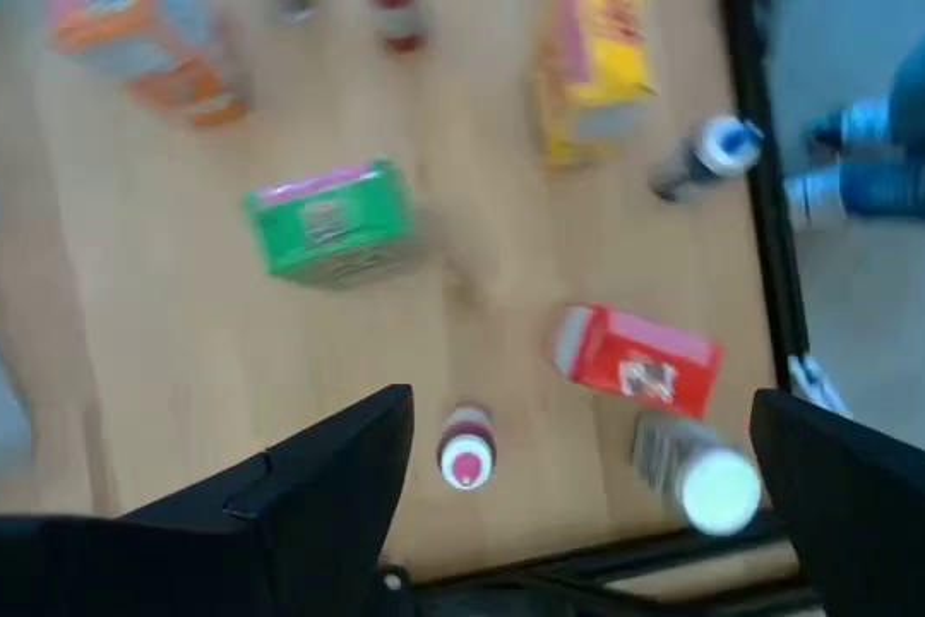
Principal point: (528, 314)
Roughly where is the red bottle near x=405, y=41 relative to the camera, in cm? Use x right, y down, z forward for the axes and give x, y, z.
(-8.4, -18.3, 37.1)

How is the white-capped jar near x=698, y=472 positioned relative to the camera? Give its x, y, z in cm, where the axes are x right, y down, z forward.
(9.1, 8.5, 29.8)

